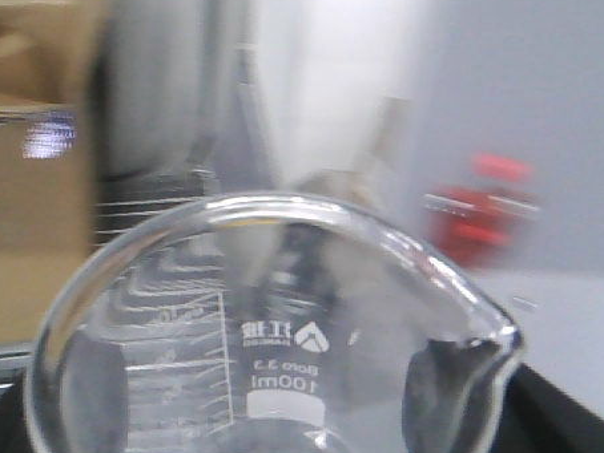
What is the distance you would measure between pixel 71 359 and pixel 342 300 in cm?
4.6

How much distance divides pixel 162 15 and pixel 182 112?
0.869 feet

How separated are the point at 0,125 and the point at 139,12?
0.508 metres

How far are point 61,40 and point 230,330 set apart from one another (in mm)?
1191

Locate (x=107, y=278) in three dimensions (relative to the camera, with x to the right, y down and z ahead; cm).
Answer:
(-2.9, 0.8, 9.7)

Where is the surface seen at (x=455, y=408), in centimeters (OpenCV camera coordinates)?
(2.1, 2.4, 9.0)

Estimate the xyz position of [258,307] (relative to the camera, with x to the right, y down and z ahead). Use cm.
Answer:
(-0.8, 1.4, 11.4)

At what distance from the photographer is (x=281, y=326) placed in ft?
0.377

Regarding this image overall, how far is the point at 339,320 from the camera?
0.114m

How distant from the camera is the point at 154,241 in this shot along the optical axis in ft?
0.336

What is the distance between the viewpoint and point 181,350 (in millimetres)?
115

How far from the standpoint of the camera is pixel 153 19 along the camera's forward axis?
128.4cm

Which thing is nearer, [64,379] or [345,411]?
[64,379]

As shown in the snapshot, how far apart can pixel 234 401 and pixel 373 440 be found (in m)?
0.025

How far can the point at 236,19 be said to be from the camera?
1402 mm

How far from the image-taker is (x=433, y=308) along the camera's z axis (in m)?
0.102

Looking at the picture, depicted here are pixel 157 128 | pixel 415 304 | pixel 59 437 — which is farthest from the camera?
pixel 157 128

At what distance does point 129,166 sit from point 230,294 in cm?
142.0

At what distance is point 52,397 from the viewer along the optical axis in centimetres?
8.3

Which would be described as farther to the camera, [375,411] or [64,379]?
[375,411]

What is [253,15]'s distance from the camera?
140.8cm

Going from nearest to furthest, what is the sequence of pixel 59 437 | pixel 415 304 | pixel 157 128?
pixel 59 437, pixel 415 304, pixel 157 128

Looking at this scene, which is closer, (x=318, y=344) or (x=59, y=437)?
(x=59, y=437)
